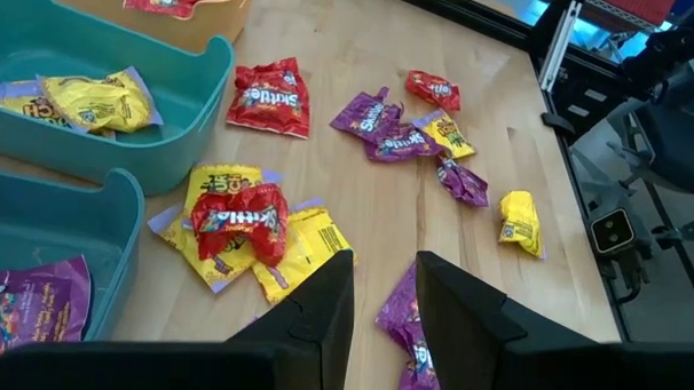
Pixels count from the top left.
Prompt: Compare the depth of the spot at pixel column 657, row 134 and the spot at pixel column 18, row 178. Which is farther?
Response: I think the spot at pixel column 657, row 134.

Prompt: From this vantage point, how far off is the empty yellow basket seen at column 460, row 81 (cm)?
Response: I don't see an empty yellow basket.

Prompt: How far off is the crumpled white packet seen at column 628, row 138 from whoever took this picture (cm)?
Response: I can't see the crumpled white packet here.

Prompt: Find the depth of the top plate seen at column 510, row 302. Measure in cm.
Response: No top plate in view, so I can't say.

Prompt: The spot at pixel column 147, row 252 is how far from the camera (cm)?
Response: 27.5 cm from the camera.

Prompt: Do you have the purple packet in sight?
Response: Yep

